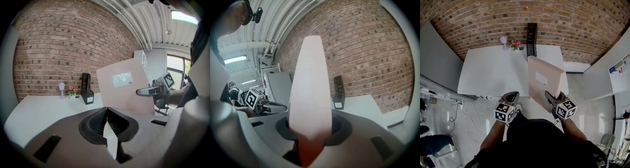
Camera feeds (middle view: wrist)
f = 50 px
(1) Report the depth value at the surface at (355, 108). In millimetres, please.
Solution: Roughly 379 mm from the viewpoint.
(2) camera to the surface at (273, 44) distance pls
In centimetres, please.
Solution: 100.8 cm.
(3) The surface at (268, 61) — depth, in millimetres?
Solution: 1634 mm.
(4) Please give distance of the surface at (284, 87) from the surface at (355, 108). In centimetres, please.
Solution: Just about 125.4 cm.
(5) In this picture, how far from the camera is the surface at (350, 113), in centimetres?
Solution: It's about 35.4 cm away.
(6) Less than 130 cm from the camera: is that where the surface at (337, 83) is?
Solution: yes
